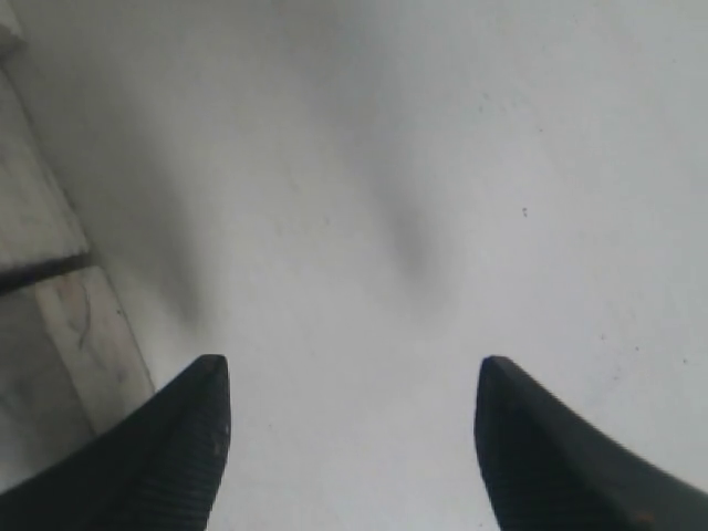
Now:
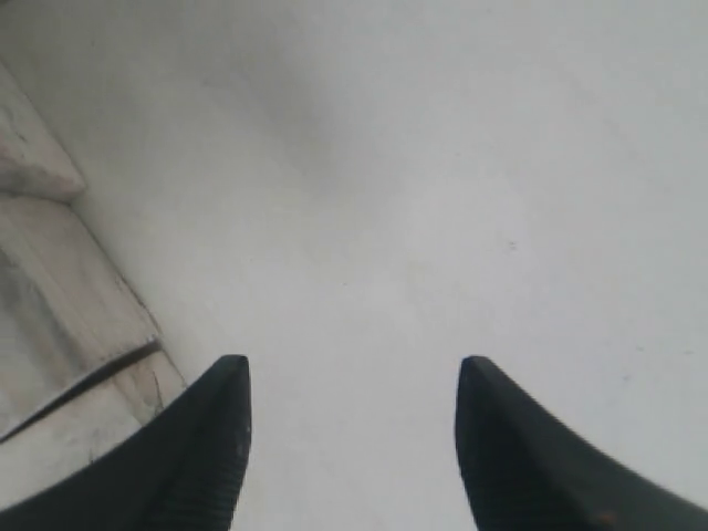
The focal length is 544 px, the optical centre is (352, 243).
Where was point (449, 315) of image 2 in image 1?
[439, 284]
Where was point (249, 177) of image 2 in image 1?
[233, 76]
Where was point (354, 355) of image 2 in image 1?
[323, 311]
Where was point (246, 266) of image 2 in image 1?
[212, 184]
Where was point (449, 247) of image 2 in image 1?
[455, 206]
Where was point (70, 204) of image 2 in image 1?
[2, 61]
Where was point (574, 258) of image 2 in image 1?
[588, 243]
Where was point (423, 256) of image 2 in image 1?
[423, 211]
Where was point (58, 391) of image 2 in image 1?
out of view
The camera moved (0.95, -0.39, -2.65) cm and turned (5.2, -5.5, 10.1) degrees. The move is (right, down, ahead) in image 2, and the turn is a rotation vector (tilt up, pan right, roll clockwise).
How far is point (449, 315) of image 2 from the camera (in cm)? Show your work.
In image 1: (439, 284)
Lens distortion: small
Corrected for the turn = (439, 284) rotated by (-5.2, 5.5, -10.1) degrees = (505, 314)
Disparity in x = 505 - 449 = 56 px
Pixels from centre = 505 - 352 = 153 px
Depth = (focal length * move right - pixels from centre * move ahead) / disparity = (544 * 0.95 - 153 * (-2.65)) / 56 = (516.8 - (-405.45)) / 56 = 922.25 / 56 = 16.5 cm
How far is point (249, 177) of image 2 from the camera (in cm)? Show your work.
In image 1: (233, 76)
Lens distortion: small
Corrected for the turn = (233, 76) rotated by (-5.2, 5.5, -10.1) degrees = (267, 149)
Disparity in y = 149 - 177 = -28 px
Pixels from centre = 149 - 243 = -94 px
Depth = (focal length * move down - pixels from centre * move ahead) / disparity = (544 * (-0.39) - (-94) * (-2.65)) / (-28) = (-212.16 - 249.1) / (-28) = -461.26 / (-28) = 16.5 cm
